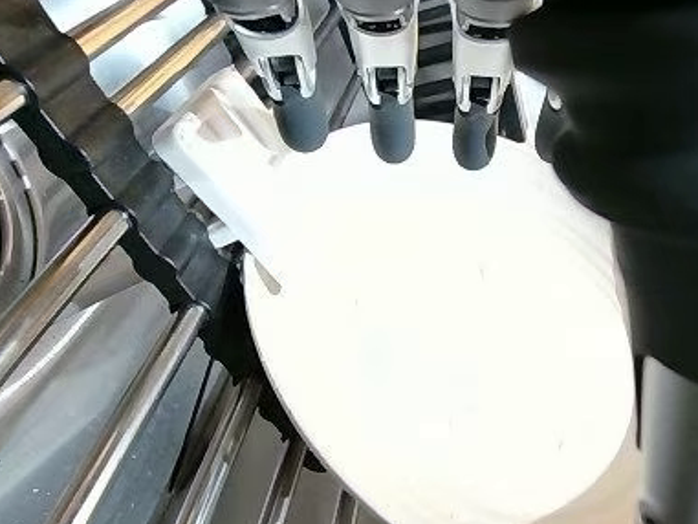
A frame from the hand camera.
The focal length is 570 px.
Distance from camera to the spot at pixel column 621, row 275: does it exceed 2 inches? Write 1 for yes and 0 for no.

1

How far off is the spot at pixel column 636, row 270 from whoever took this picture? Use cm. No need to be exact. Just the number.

6

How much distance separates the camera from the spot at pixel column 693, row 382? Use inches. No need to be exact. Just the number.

2

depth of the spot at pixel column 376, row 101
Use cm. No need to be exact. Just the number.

17

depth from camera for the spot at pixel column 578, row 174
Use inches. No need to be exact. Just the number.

2

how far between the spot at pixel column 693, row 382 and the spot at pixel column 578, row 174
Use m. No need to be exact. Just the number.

0.03

